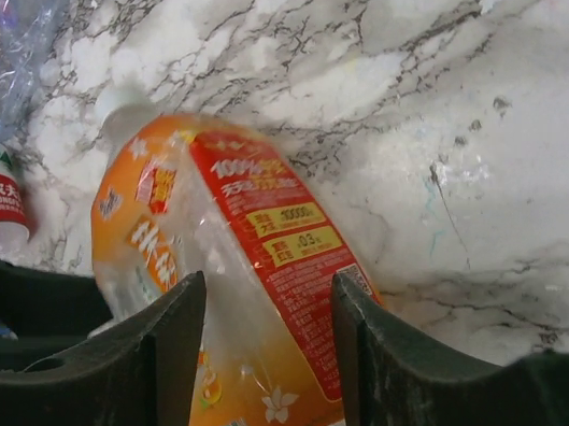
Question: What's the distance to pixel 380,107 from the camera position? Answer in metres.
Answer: Depth: 0.183 m.

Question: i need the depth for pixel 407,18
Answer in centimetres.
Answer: I'd say 17.5 cm.

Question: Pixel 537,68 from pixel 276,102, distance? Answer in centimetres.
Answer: 11.5 cm or so.

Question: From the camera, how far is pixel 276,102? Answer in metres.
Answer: Looks like 0.217 m.

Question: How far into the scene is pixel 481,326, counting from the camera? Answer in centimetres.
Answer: 16.1 cm.

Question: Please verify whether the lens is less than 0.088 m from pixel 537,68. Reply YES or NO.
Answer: NO

